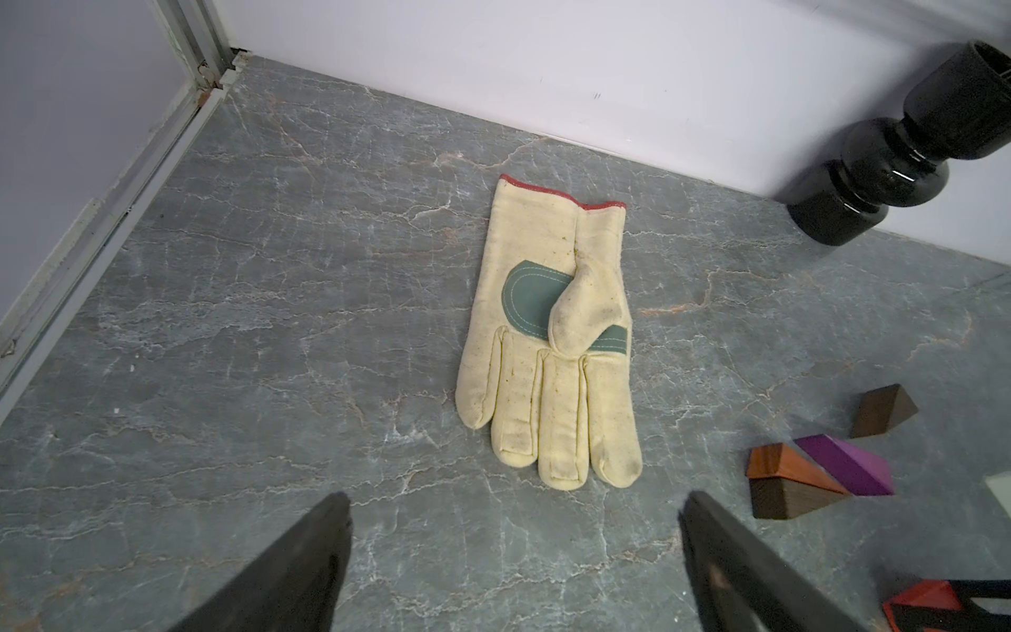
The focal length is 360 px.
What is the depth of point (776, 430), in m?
0.311
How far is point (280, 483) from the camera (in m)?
0.212
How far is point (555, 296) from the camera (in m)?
0.302
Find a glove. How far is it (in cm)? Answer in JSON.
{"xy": [542, 380], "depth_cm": 26.5}
